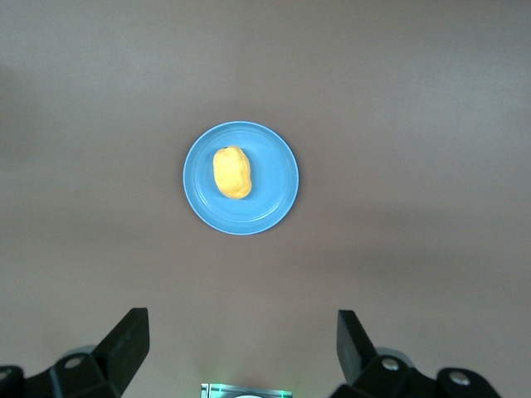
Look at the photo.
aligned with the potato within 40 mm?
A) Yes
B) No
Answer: B)
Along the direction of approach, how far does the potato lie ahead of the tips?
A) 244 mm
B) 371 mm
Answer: B)
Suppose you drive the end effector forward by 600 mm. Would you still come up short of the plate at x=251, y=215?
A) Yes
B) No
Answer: B)
